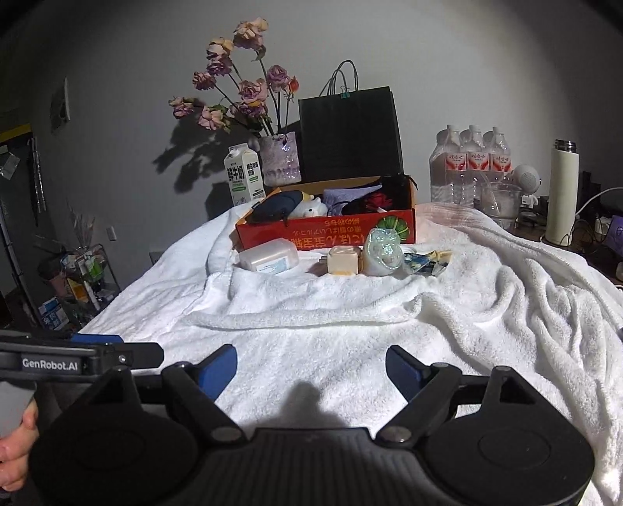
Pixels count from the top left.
Q: The red cardboard box @ column 327, row 230 is how far from the camera in cm? Digits only.
A: 47.7
Q: distance camera the blue-yellow wrapper @ column 425, row 261
Answer in cm. Digits only.
A: 34.2
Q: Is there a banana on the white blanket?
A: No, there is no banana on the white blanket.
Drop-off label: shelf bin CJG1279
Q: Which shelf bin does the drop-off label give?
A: The drop-off label gives shelf bin CJG1279.
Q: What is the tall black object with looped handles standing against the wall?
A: A paper bag
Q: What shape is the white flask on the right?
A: A tall cylinder
